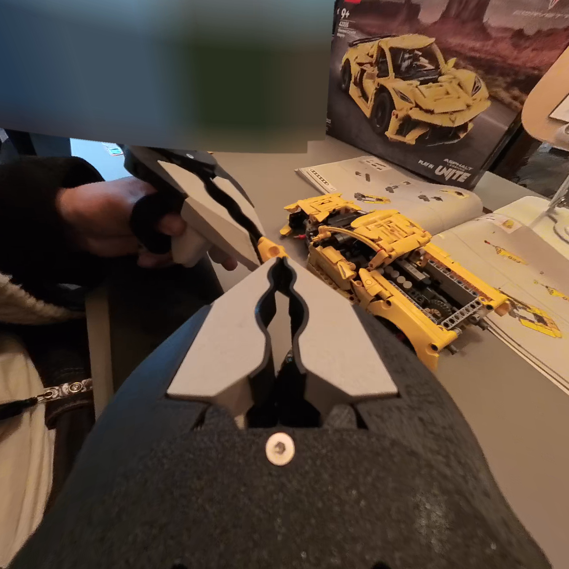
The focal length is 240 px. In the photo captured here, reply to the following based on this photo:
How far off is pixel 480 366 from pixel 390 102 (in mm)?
495

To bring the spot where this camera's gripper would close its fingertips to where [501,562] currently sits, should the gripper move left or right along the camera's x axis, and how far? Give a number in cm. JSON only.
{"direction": "right", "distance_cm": 3.4}

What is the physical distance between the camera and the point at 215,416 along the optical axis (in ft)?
0.19

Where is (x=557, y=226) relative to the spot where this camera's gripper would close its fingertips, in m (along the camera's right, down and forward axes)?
(0.438, -0.078, 0.229)

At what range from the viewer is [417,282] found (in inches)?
9.29

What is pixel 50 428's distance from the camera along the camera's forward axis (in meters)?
0.18

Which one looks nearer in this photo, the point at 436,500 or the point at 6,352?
the point at 436,500

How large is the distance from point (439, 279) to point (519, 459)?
154mm

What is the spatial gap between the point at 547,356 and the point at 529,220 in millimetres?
281

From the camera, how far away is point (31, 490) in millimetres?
153

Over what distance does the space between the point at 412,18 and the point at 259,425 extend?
626 mm

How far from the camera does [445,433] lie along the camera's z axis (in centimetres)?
5.6

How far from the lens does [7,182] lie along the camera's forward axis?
0.632 ft

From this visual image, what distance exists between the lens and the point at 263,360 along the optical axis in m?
0.07

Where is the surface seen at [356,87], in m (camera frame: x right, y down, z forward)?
(0.151, -0.412, 0.498)

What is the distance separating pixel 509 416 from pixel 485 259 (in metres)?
0.20

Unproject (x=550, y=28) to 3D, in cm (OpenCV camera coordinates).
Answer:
(33.7, -32.5, 30.3)

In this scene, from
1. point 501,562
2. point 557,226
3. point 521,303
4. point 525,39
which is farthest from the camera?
point 557,226

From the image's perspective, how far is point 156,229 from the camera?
0.17m

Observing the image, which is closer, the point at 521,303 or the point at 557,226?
the point at 521,303

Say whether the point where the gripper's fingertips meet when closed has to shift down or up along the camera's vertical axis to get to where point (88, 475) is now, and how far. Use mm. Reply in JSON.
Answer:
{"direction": "down", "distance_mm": 55}

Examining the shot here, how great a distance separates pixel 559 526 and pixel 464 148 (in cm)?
49.0

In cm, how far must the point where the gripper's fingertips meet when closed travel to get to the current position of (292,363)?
9.2

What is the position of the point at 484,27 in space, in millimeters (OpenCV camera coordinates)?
(287, -367, 341)

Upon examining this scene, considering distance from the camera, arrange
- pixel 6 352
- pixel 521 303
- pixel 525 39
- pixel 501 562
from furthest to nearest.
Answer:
pixel 525 39
pixel 521 303
pixel 6 352
pixel 501 562

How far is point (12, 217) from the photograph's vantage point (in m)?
0.20
